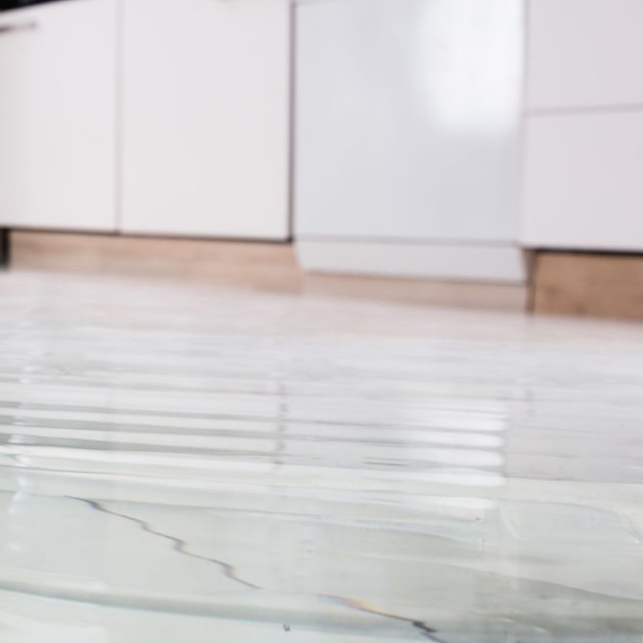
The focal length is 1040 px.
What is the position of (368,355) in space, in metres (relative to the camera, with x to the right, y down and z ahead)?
(0.06, 0.04, 1.26)

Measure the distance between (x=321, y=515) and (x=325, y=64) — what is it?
1962 millimetres

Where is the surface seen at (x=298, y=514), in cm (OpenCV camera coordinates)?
(-1, 10, 55)

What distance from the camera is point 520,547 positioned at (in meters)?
0.52

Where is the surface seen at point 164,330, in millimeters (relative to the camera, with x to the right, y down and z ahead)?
(-223, 13, 1463)

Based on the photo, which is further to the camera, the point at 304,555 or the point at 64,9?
the point at 64,9

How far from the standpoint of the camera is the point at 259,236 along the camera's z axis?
259 centimetres

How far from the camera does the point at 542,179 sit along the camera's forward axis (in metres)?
2.06

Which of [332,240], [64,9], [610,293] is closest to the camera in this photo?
[610,293]

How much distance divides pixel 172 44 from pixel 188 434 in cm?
221

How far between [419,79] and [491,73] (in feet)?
0.57

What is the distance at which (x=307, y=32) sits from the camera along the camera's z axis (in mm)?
2415

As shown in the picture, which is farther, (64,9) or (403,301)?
(64,9)

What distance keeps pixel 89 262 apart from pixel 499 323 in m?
1.62

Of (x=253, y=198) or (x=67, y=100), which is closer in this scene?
(x=253, y=198)

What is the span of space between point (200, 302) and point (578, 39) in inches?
35.0

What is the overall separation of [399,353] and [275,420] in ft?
1.72

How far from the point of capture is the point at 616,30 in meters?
1.95

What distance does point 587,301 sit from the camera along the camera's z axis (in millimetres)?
2079

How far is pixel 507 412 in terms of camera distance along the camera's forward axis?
869mm

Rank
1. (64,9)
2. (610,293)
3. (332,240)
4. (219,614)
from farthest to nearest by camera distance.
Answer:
1. (64,9)
2. (332,240)
3. (610,293)
4. (219,614)

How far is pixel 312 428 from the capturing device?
76 cm

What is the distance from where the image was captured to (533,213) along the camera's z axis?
2080 millimetres
